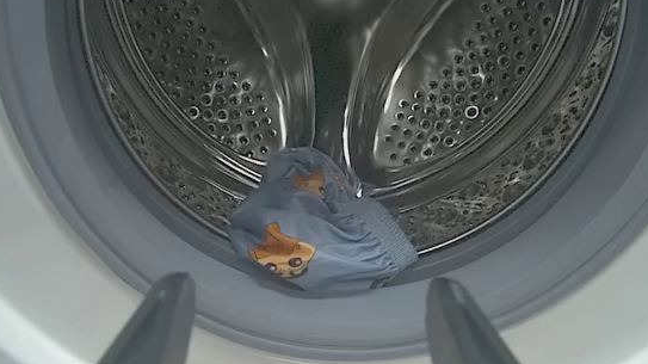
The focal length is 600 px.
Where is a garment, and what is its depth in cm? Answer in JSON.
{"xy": [316, 226], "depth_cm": 38.8}
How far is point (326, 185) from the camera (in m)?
0.431
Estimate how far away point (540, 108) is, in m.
0.634
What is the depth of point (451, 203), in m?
0.661
